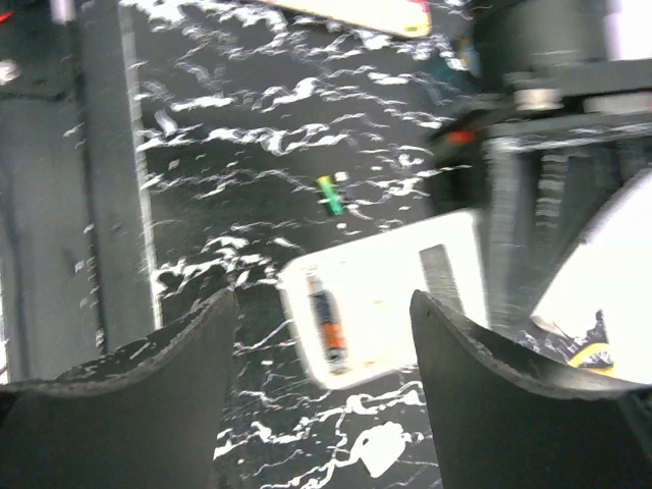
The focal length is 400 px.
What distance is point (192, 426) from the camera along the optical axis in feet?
0.327

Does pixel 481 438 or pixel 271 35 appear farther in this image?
pixel 271 35

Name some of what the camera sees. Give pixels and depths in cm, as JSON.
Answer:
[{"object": "remote", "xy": [382, 290], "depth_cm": 15.8}]

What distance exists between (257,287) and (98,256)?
0.449 ft

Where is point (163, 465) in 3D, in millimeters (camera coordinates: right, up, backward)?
(-35, -45, -83)

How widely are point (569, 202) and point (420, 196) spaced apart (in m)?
0.353

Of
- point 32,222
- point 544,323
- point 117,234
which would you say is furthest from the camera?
point 544,323

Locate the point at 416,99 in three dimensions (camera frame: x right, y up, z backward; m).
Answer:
(0.114, 0.199, -0.528)

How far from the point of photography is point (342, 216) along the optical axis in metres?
0.442

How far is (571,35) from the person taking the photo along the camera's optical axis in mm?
152

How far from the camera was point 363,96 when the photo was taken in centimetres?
48.3

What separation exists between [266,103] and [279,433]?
32.8cm

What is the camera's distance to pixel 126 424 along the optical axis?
68 mm

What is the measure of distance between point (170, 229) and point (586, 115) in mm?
313

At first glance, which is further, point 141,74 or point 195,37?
point 195,37

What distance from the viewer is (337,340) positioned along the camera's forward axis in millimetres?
156

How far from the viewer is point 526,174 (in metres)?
0.150

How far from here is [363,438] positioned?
41.4 cm
